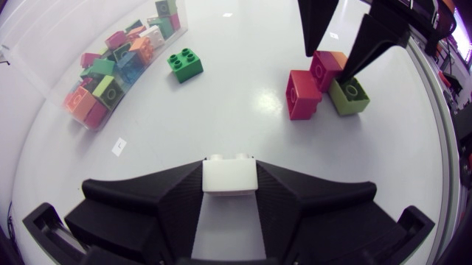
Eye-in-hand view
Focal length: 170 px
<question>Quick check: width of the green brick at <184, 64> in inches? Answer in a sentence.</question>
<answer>To fit around the green brick at <184, 64>, the fingers should spread 1.2 inches.</answer>
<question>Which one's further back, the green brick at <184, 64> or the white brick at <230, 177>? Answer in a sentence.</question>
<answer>In this photo, of the green brick at <184, 64> and the white brick at <230, 177>, the more distant one is the green brick.</answer>
